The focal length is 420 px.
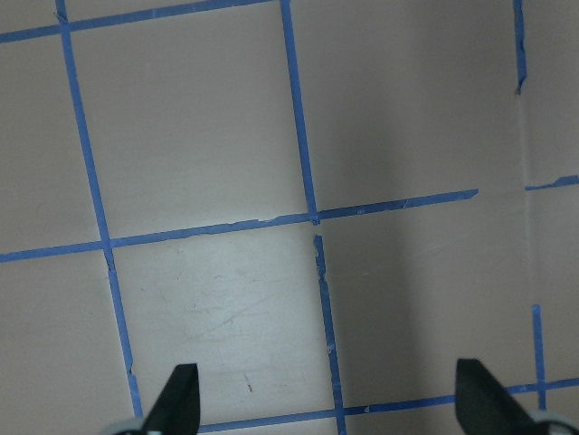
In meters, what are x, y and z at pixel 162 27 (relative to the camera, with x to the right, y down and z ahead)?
(-0.140, -0.207, 0.453)

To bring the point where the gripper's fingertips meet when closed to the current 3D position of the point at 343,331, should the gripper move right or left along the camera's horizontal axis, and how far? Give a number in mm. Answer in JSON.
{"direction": "right", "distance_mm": 48}

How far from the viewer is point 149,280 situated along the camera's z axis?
49.0 cm

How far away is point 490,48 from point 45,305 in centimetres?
58.3

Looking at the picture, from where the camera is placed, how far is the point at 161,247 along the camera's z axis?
0.485 meters

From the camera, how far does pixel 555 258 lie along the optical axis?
481 mm

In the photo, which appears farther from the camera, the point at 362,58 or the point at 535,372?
the point at 535,372

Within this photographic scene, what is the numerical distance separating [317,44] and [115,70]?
0.729ft

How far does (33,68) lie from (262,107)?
25.5 centimetres

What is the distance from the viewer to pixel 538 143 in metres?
0.465

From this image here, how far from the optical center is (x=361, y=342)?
49.7 centimetres

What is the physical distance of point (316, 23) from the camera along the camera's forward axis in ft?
1.480

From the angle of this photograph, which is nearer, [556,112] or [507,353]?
[556,112]

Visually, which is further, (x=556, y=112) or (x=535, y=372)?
(x=535, y=372)

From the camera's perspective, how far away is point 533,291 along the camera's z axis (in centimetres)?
48.7

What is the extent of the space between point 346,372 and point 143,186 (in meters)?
0.322

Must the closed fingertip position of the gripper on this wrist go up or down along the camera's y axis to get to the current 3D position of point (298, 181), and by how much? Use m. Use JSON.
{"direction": "up", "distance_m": 0.100}

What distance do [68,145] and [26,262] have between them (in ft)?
0.481

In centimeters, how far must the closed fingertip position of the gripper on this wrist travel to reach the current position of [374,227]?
33.3

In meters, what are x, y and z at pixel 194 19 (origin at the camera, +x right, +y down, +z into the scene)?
(-0.105, -0.215, 0.452)

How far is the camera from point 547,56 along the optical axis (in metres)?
0.453

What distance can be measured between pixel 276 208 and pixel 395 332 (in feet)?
0.663

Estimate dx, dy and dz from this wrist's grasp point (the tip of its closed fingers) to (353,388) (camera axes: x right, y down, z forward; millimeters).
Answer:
(61, 146, 345)

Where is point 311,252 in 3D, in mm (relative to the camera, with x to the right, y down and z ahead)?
(23, 38, 484)

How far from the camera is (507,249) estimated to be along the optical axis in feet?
1.577
